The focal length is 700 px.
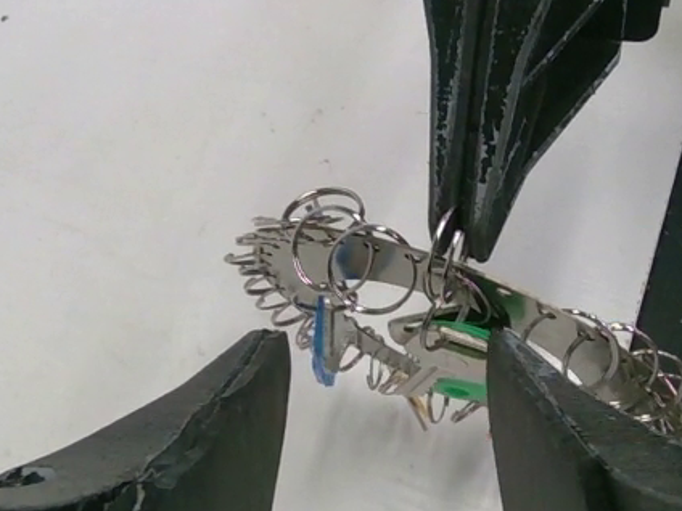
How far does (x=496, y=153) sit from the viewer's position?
0.140 meters

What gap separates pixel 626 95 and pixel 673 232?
0.343 ft

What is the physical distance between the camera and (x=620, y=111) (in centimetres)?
44.5

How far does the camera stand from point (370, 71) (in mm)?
492

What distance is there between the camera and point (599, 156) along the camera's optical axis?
17.02 inches

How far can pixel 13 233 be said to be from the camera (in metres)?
0.472

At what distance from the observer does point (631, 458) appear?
0.256 ft

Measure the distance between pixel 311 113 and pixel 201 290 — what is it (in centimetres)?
14.4

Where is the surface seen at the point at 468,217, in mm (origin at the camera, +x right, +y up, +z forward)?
(27, 8, 145)

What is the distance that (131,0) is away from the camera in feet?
1.852

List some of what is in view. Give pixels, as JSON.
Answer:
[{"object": "keyring", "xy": [394, 270]}]

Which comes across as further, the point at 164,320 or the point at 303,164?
the point at 303,164

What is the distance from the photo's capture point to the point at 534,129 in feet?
0.532

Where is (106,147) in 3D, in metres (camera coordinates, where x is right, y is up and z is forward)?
(-0.160, 0.075, 0.496)

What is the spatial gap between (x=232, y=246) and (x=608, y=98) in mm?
264

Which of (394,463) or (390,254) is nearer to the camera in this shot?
(390,254)

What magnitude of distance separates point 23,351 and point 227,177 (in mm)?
162

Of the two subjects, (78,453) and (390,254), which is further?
(390,254)
